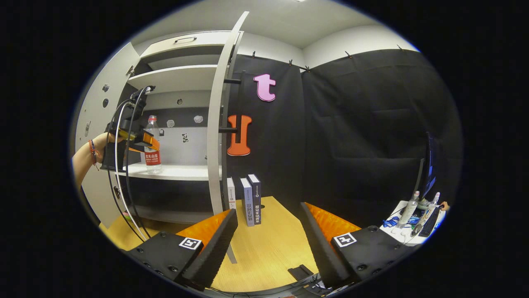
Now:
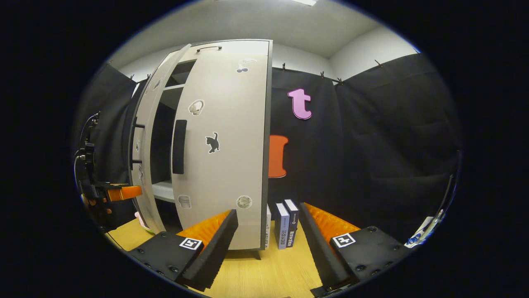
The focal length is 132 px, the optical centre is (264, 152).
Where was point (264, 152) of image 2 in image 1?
[222, 124]
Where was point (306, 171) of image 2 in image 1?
[269, 150]
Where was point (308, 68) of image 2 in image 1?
[279, 56]
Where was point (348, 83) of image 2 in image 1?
[314, 71]
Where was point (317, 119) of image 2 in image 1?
[280, 101]
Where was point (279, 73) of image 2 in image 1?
[249, 59]
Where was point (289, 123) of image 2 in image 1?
[253, 104]
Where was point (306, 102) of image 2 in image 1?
[270, 85]
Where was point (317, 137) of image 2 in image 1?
[280, 118]
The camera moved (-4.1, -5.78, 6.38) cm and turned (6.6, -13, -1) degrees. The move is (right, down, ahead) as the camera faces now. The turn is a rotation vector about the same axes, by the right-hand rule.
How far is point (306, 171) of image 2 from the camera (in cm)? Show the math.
In image 1: (269, 150)
Lens distortion: small
Without the rotation = (269, 150) rotated by (-6.6, 13, 1) degrees = (300, 166)
Shift in x = 300 - 306 = -6 px, too small to triangulate
Depth by eye ≈ 93.6 cm
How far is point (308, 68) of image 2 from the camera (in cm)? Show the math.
In image 1: (279, 56)
Lens distortion: too large to triangulate
Depth by eye ≈ 102.0 cm
